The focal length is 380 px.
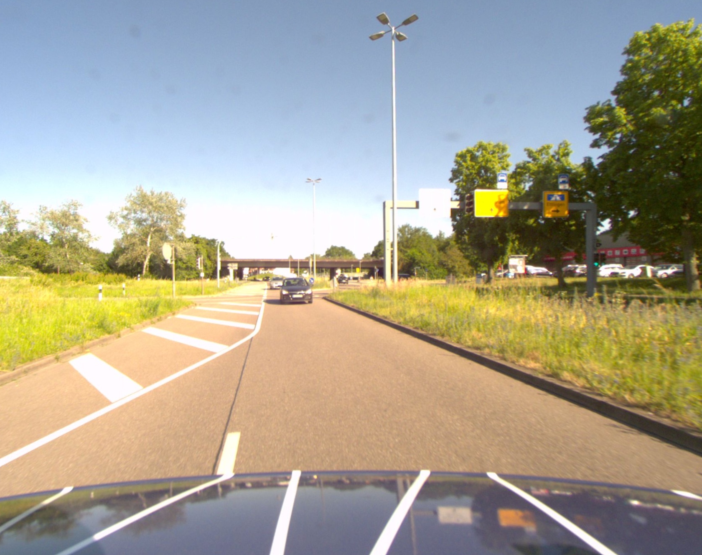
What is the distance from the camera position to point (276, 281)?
41341mm

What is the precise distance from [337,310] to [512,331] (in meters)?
9.79

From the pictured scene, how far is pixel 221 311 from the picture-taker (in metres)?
17.3

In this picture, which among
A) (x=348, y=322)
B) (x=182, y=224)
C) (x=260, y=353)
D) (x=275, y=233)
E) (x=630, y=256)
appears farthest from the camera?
(x=630, y=256)

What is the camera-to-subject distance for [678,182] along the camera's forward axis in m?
23.6

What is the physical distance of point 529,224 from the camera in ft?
119

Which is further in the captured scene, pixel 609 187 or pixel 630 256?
pixel 630 256

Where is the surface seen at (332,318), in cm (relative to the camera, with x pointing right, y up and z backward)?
(-82, -150, -1412)

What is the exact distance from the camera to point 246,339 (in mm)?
9626

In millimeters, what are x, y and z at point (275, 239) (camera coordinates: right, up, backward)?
(-8135, 3868, -38381)

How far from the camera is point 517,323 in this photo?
852 cm

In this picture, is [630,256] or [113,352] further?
[630,256]

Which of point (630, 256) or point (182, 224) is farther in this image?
point (630, 256)

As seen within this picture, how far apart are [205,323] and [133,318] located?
2.68 meters

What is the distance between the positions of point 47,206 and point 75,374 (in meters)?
57.1

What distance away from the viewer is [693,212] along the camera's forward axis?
84.6ft

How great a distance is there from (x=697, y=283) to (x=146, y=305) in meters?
30.1

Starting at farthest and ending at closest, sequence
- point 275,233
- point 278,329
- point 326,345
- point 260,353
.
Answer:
point 275,233
point 278,329
point 326,345
point 260,353

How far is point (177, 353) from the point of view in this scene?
8097 millimetres

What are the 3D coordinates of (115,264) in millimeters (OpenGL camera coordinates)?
(-47457, 2565, -69706)

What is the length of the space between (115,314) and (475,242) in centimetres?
3879

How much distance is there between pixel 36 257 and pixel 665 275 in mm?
82692

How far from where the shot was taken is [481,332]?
831 cm
